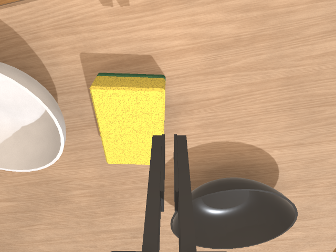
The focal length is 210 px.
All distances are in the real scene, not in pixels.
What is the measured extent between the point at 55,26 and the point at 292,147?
0.291 metres

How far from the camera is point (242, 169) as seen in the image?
0.294 metres

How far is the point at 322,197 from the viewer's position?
33.8cm

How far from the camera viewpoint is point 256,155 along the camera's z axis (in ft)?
0.903

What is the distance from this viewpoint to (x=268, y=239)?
328mm

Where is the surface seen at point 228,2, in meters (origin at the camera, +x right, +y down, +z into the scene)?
(0.047, -0.097, 0.164)

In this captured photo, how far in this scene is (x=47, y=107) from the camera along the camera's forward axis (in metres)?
0.174

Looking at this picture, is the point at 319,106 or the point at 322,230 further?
the point at 322,230

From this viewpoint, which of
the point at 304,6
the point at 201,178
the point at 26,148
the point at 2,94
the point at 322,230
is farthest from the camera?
the point at 322,230

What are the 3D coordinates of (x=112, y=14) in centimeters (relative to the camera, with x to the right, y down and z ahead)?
(-4.5, -9.0, 17.1)

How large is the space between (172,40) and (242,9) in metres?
0.061

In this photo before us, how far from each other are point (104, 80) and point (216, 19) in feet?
0.358

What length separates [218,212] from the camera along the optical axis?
359 millimetres

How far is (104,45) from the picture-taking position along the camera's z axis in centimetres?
18.7

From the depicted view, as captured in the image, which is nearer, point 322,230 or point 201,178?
point 201,178

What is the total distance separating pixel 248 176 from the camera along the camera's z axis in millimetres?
304

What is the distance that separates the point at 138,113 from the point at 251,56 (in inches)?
4.61
